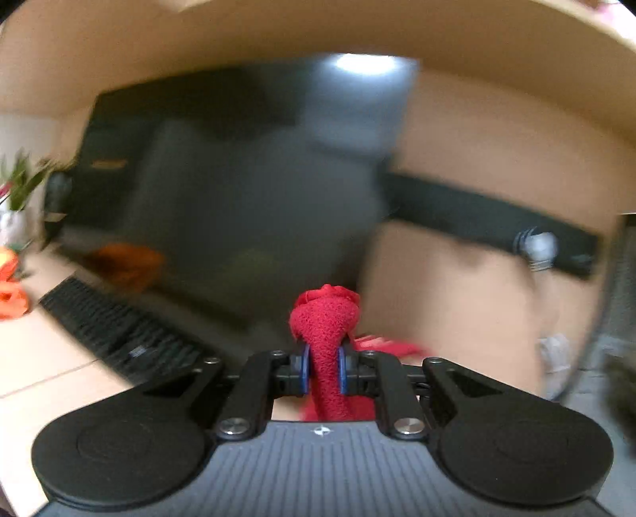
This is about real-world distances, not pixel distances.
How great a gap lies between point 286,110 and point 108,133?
41.9 cm

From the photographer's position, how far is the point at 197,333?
0.354 m

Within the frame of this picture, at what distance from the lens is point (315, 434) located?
0.174 ft

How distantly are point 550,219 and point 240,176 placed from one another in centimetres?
43.7

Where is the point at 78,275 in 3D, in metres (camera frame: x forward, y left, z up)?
(0.441, 0.495, -0.039)

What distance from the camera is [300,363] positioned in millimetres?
97

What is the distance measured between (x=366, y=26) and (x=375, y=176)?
0.809 ft

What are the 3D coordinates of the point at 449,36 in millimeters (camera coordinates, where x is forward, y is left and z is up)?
(300, -164, 295)

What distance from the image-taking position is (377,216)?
0.943ft

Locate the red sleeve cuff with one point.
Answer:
(324, 317)

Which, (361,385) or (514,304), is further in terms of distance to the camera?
(514,304)

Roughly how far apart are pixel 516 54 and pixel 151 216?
572mm

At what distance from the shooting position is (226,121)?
0.347m

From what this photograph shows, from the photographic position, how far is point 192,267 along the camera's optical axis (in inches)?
14.16

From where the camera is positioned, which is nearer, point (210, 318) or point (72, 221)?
point (210, 318)

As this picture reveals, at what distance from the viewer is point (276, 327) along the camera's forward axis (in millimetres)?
324

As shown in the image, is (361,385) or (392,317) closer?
(361,385)

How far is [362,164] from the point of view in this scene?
29.1 centimetres
